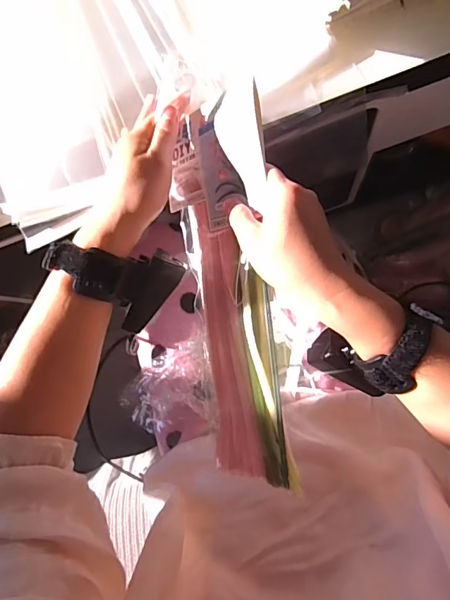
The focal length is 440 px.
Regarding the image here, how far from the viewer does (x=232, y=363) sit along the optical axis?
35.9cm

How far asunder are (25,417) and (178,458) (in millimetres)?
219

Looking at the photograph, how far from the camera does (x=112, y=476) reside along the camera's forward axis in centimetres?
65.5

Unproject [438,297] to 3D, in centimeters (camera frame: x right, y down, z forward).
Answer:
(39.2, -0.2, 79.5)

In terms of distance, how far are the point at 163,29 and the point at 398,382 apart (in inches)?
14.70

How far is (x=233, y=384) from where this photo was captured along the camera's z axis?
362 millimetres

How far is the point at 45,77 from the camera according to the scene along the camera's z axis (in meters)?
0.438

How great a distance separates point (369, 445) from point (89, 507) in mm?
248

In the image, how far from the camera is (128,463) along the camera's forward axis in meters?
0.678

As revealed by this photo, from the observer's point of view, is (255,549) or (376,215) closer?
(255,549)

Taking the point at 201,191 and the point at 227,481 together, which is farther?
the point at 227,481

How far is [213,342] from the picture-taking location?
0.372 metres

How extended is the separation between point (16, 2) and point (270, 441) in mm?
495

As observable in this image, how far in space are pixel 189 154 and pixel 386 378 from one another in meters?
0.243

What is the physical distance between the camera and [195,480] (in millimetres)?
466

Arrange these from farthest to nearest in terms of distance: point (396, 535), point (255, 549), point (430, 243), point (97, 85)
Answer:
point (430, 243) → point (97, 85) → point (255, 549) → point (396, 535)

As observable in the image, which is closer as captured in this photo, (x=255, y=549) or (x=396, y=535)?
(x=396, y=535)

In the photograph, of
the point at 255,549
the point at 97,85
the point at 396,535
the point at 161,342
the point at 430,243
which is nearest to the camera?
the point at 396,535

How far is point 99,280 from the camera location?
0.319 meters

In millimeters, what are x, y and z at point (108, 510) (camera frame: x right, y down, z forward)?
(-164, 303, 615)

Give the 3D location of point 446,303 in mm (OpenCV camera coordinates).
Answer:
(405, 10, 793)

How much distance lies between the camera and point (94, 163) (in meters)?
0.424

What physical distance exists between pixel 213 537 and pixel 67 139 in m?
0.406
